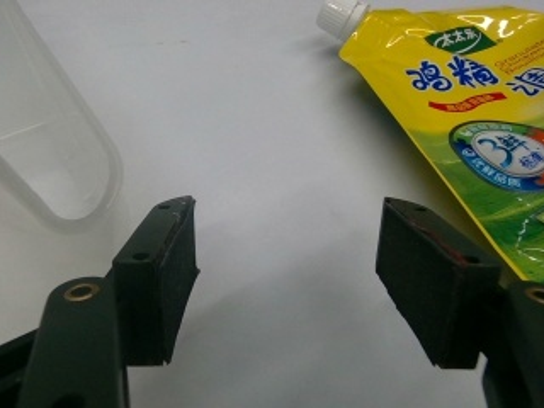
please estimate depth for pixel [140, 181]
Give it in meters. 0.146 m.
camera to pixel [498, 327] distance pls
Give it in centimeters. 6.6 cm.
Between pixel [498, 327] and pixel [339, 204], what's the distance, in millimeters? 80 mm.
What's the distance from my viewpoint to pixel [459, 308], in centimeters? 6.9 cm.
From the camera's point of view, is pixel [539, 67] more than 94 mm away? Yes.
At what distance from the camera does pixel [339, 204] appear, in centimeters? 14.1 cm.
